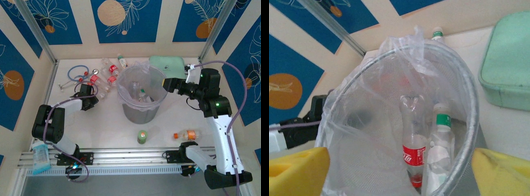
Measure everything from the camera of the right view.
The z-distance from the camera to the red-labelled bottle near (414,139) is 36.3 cm.
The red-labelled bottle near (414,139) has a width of 5.7 cm.
